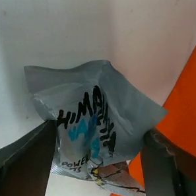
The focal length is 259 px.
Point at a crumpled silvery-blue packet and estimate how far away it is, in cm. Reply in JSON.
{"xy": [93, 119], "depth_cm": 14.3}
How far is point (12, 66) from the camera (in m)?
0.131
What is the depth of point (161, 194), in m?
0.091
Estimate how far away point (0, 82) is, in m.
0.134
